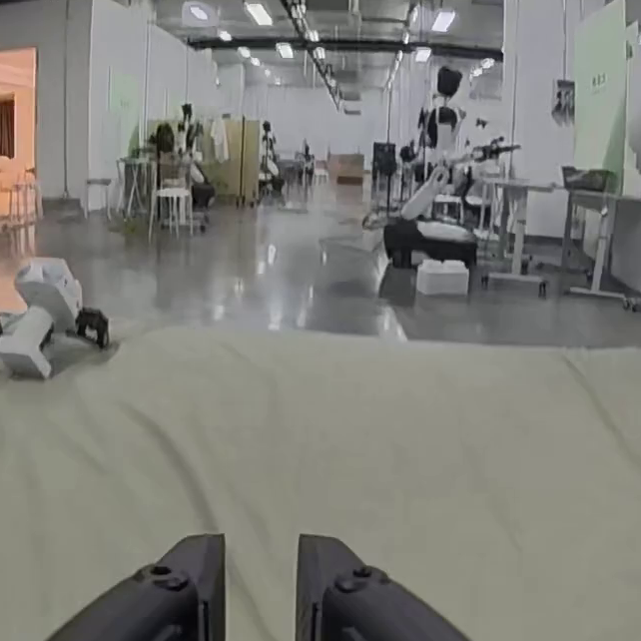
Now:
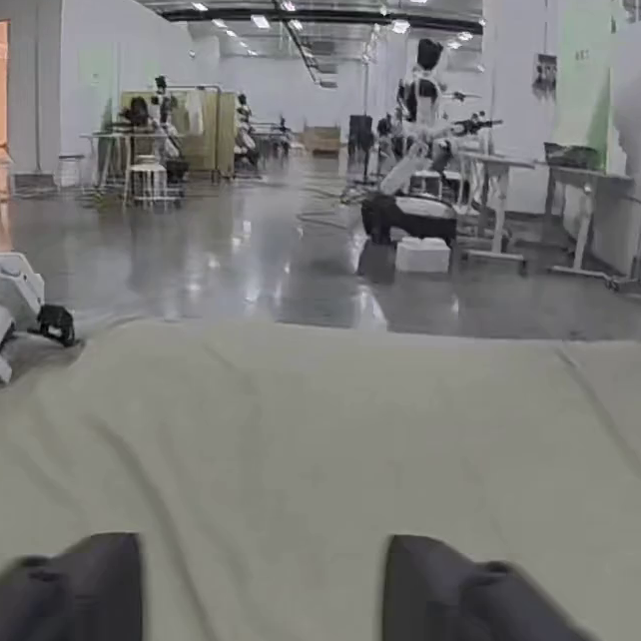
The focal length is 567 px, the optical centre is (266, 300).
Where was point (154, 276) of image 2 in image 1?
[179, 297]
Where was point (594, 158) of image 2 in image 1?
[611, 181]
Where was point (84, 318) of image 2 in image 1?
[118, 323]
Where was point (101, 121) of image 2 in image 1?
[128, 147]
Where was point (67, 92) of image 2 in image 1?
[94, 118]
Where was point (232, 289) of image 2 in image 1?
[256, 311]
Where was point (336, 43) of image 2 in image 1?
[360, 71]
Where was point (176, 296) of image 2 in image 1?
[201, 315]
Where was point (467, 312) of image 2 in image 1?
[488, 332]
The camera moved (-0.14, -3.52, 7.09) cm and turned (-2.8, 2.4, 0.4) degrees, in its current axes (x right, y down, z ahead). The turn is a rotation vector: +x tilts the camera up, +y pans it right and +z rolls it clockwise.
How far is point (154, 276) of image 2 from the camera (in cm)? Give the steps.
Match in image 1: (179, 297)
Lens distortion: small
With the camera's turn undone = (179, 297) rotated by (2.8, -2.4, -0.4) degrees = (154, 270)
Parallax in y = 270 − 276 = -6 px, too small to triangulate
Depth by eye ≈ 343.8 cm
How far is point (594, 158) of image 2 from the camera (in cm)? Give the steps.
Match in image 1: (611, 181)
Lens distortion: too large to triangulate
Depth by eye ≈ 339.2 cm
